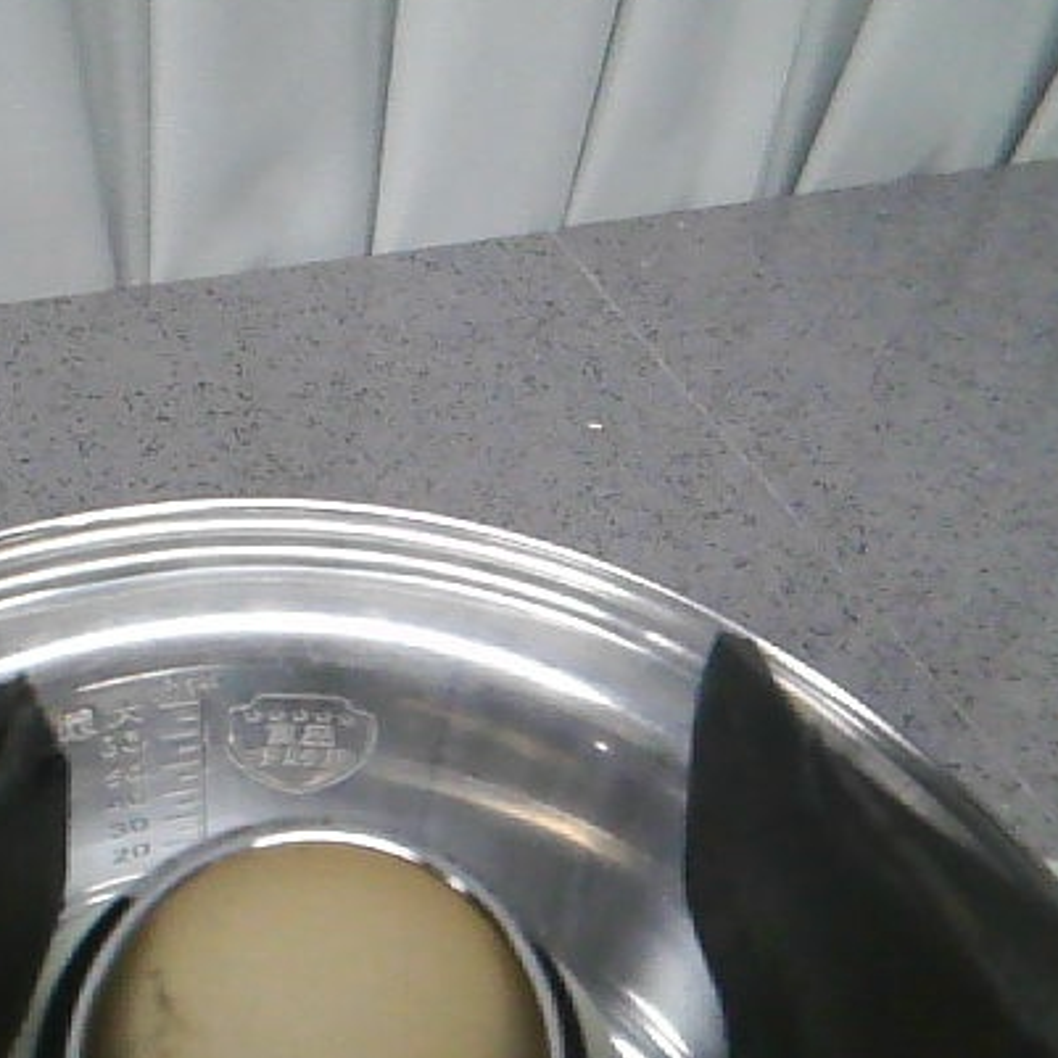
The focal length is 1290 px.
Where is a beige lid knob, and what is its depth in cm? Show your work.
Location: (317, 1011)
Endpoints: (93, 1014), (539, 1014)
Size in the image = 539 − 93 = 446 px
Real size ≈ 3.8 cm
Depth = focal length × real size ÷ size in the image = 1290 × 3.8 ÷ 446 = 11.0 cm
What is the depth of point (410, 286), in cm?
53.1
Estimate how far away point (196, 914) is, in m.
0.114
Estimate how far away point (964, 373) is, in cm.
52.7
